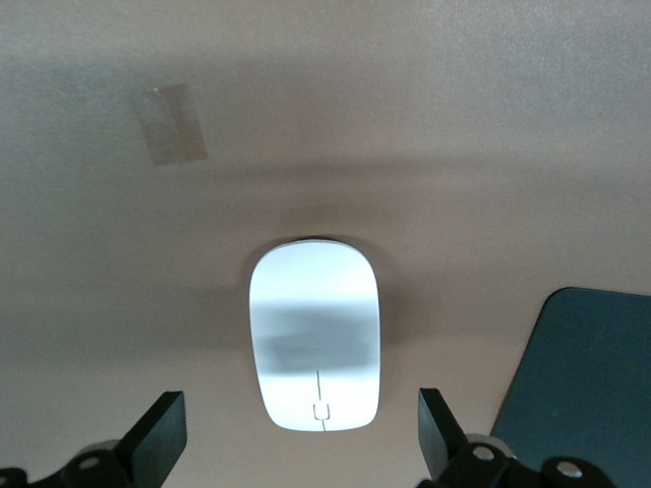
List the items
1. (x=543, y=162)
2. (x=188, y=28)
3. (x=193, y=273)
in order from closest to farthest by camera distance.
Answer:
(x=188, y=28)
(x=543, y=162)
(x=193, y=273)

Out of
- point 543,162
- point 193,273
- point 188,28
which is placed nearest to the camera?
point 188,28

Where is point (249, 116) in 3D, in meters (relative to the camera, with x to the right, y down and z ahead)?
(-0.031, -0.053, 0.156)

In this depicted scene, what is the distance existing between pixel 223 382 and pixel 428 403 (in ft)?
0.398

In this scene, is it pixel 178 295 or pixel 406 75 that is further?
pixel 178 295

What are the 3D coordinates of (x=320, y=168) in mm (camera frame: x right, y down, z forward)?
(-3, -34, 165)

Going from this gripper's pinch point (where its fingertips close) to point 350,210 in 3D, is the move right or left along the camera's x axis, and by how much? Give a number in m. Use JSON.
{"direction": "right", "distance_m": 0.020}

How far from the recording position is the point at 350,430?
8.96 inches

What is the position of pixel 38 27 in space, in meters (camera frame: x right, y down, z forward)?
(-0.106, -0.081, 0.144)

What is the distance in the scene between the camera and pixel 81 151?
16.2 cm

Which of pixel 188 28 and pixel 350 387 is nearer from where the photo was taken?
pixel 188 28

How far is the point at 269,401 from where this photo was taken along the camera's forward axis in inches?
7.77

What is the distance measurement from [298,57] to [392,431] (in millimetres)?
201

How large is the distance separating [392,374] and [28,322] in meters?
0.187

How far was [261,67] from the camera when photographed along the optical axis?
0.149 m

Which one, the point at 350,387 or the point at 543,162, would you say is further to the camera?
the point at 350,387

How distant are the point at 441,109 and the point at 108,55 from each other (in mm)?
129

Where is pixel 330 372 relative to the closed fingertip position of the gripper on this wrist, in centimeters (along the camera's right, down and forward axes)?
(1.1, -0.2, 2.6)

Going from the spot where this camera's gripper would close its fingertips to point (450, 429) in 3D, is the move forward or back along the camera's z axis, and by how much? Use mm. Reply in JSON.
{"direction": "back", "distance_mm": 47}

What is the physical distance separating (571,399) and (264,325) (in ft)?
0.572

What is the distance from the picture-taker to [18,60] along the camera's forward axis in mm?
148

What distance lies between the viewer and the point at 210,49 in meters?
0.147

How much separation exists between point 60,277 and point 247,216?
97 mm

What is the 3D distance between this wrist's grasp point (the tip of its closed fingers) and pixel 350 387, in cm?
3.7

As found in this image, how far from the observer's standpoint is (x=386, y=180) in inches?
6.59

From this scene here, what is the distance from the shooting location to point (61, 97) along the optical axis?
0.502 ft

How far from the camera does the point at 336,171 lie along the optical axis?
166 mm
